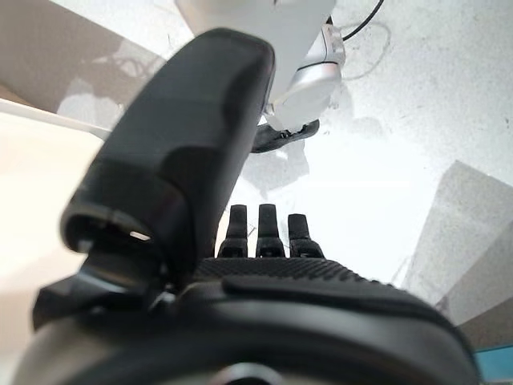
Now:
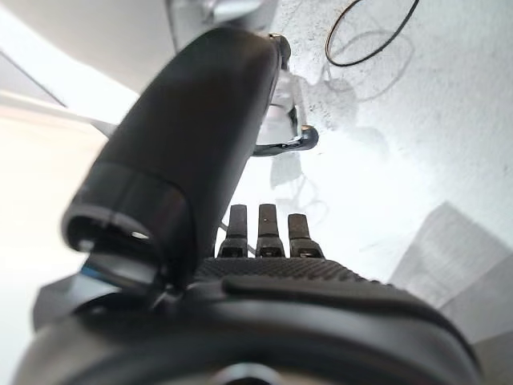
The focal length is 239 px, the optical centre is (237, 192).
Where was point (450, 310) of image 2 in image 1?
[481, 272]
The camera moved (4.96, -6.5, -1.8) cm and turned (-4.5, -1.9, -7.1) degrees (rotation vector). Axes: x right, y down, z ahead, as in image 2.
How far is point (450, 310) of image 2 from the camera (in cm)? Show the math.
Same point in image 1: (481, 272)
Lens distortion: small
Corrected for the turn = (481, 272) rotated by (4.5, 1.9, 7.1) degrees = (480, 284)
Disparity in x = 480 - 450 = 30 px
Pixels from centre = 480 - 237 = 243 px
Depth = (focal length * move right - pixels from centre * move ahead) / disparity = (239 * 4.96 - 243 * (-1.8)) / 30 = (1185.44 - (-437.4)) / 30 = 1622.84 / 30 = 54.1 cm
